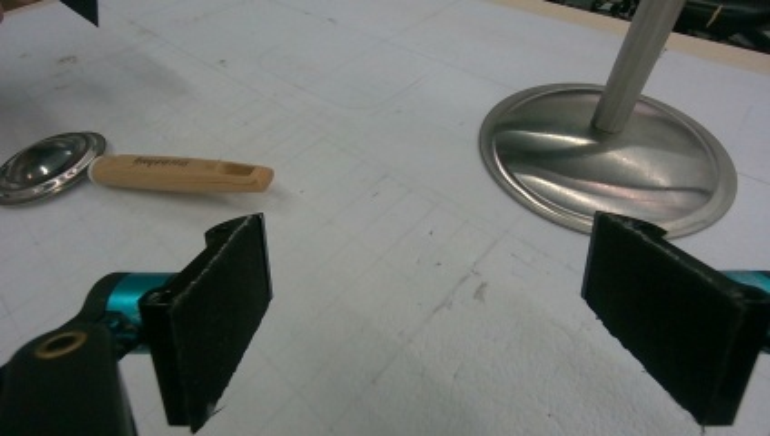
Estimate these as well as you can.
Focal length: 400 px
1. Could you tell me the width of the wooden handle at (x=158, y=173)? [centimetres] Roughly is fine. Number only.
2
